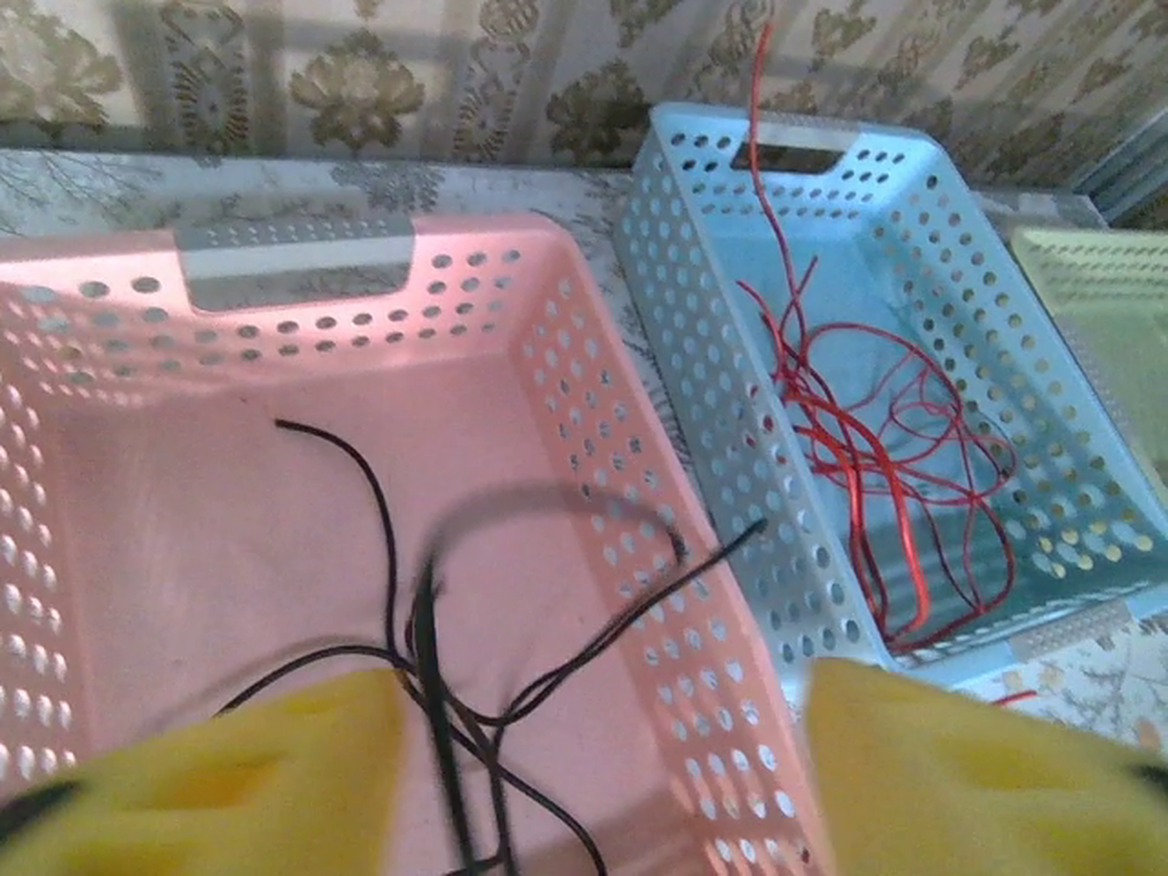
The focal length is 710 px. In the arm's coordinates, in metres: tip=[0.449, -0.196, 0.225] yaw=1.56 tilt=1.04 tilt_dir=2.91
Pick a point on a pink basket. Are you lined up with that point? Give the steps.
Pink basket: at (188, 542)
Where the gripper would land if lowered straight down: (412, 808)
Offset right in the image ≈ -0.093 m
Offset up in the image ≈ 0.086 m
Image right, in the arm's axes = (cos(yaw), sin(yaw)) = (cos(1.56), sin(1.56)) = (0.011, 1.000)
Image up, in the arm's axes = (-sin(yaw), cos(yaw)) = (-1.000, 0.011)
Move = offset right × image right + offset up × image up = -0.093 × (0.011, 1.000) + 0.086 × (-1.000, 0.011) = (-0.087, -0.092) m
New position = tip + move = (0.449, -0.196) + (-0.087, -0.092) = (0.362, -0.288) m
Length of the move = √((-0.087)² + (-0.092)²) = 0.127 m
Lined up (within 0.02 m)? 0.127 ≥ 0.02, so no
